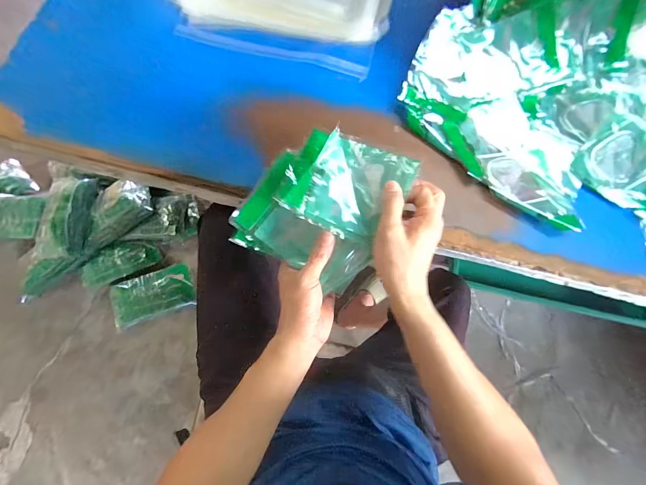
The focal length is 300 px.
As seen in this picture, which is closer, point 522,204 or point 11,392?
point 522,204

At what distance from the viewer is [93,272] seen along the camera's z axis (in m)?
1.035

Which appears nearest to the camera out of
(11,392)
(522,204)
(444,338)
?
(444,338)

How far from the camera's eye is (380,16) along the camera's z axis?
19.27 inches

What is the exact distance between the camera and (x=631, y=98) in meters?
0.438

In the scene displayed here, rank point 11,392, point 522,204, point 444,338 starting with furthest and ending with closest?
point 11,392
point 522,204
point 444,338

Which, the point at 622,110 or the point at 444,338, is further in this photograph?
the point at 622,110

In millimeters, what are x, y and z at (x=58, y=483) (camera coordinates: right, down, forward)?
(-818, 747, 937)

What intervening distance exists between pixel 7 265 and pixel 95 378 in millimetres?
584

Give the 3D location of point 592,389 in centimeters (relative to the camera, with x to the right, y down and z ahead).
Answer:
(96.0, 52.3, 108.0)

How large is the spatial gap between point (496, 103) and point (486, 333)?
0.931 m

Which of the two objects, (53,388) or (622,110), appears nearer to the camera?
(622,110)

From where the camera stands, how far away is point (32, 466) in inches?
36.59

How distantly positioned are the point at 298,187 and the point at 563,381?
4.251 feet

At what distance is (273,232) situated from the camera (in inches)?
14.41

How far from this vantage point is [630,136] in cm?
43.7

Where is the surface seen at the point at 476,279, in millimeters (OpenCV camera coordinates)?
(426, 103, 839)

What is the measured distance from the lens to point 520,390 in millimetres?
1065

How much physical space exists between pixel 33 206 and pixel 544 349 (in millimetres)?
1841

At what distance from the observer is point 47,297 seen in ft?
3.446

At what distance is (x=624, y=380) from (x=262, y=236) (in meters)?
1.429

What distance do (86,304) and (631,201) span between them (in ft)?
4.762

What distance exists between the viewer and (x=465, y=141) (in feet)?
1.473
